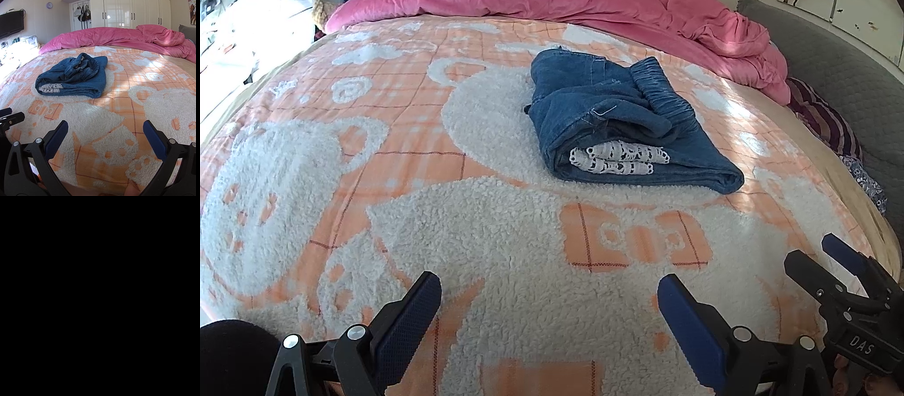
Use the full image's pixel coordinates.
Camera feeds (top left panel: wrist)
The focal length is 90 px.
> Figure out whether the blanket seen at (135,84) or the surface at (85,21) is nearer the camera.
Pretty sure it's the blanket seen at (135,84).
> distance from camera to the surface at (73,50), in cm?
The surface at (73,50) sits about 62.3 cm away.
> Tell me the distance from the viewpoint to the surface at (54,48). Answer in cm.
Its depth is about 83.1 cm.
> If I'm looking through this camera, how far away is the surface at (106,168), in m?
Approximately 0.097 m.
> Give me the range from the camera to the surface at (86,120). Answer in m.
It's 0.156 m away.
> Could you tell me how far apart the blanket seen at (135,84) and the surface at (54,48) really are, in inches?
The distance is about 38.7 in.
